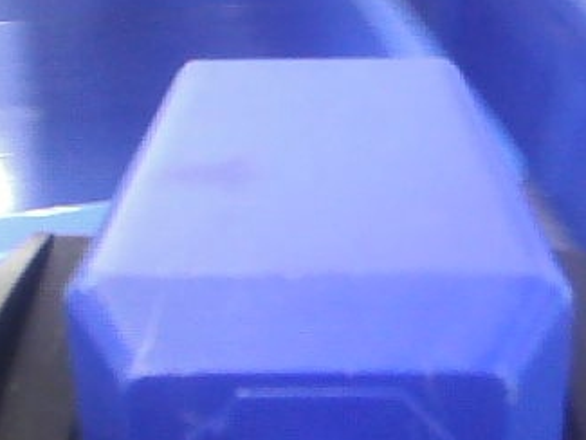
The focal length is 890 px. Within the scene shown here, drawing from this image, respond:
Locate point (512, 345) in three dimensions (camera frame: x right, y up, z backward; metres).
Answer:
(0.017, -0.010, -0.072)

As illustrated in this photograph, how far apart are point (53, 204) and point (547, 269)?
1.774 ft

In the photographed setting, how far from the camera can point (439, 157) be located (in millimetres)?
95

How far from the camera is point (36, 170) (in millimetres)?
613

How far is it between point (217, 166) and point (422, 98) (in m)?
0.029

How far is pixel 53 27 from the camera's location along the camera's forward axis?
738 millimetres

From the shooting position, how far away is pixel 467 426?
7.3cm

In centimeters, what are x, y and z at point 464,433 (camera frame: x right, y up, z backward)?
(1.4, -1.7, -7.3)

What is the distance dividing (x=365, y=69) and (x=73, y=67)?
24.70 inches

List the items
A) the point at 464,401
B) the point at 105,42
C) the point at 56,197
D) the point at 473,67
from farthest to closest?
1. the point at 105,42
2. the point at 473,67
3. the point at 56,197
4. the point at 464,401

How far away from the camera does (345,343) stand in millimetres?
72

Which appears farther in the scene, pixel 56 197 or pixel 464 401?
pixel 56 197

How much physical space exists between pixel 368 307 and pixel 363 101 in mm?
38

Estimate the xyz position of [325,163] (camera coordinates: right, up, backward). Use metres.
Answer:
(0.003, 0.006, -0.094)

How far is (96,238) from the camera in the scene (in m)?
0.085

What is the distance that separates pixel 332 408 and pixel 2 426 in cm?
3.4

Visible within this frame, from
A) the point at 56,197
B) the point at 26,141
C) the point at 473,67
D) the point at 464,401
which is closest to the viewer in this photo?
the point at 464,401

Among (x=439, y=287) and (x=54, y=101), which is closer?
(x=439, y=287)

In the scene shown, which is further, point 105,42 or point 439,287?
point 105,42

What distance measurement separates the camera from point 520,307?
0.243 feet

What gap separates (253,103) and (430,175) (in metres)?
0.026

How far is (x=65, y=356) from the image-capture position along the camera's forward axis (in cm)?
9.5

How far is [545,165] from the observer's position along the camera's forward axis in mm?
601
